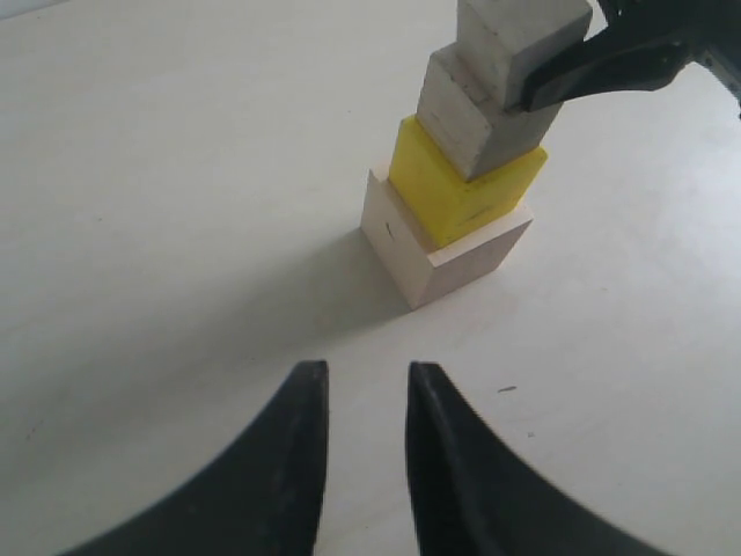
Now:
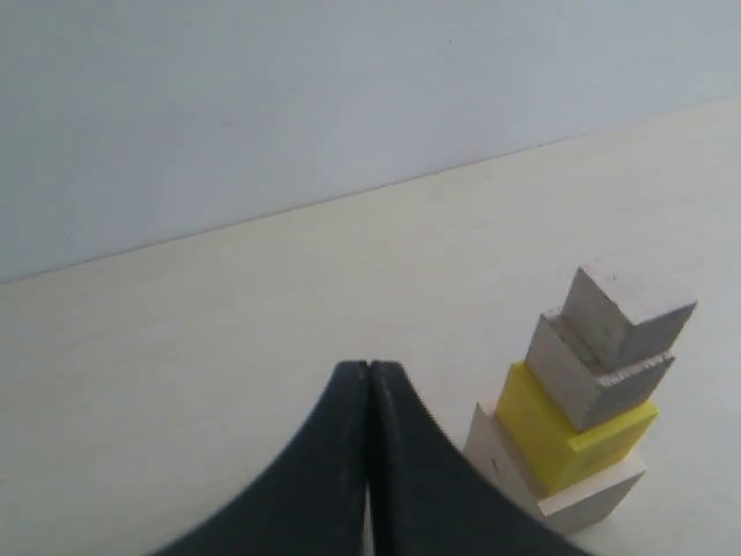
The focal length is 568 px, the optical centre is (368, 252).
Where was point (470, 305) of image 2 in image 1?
[367, 76]
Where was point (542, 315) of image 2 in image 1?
[433, 55]
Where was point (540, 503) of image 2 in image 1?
[429, 256]
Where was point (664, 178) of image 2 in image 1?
out of view
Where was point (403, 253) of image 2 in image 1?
[290, 20]
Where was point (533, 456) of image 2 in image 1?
[425, 214]
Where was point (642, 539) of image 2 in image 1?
[526, 283]
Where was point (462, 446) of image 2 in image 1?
[360, 219]
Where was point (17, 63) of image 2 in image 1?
out of view
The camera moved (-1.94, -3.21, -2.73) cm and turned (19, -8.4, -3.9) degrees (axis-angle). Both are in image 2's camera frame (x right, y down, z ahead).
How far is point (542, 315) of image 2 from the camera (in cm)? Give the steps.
Same point in image 1: (433, 55)
Lens distortion: small
With the camera's turn undone = (433, 55) rotated by (-19, 8.4, 3.9) degrees = (521, 256)
Disparity in y = 256 - 315 = -59 px
Pixels from centre = 256 - 252 = 4 px
Depth = (focal length · move down - pixels from centre · move ahead) / disparity = (568 · (-3.21) - 4 · (-2.73)) / (-59) = (-1823.28 - (-10.92)) / (-59) = -1812.36 / (-59) = 30.7 cm
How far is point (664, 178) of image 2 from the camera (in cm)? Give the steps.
Same point in image 1: out of view, so can't triangulate
Estimated depth ≈ 70.8 cm
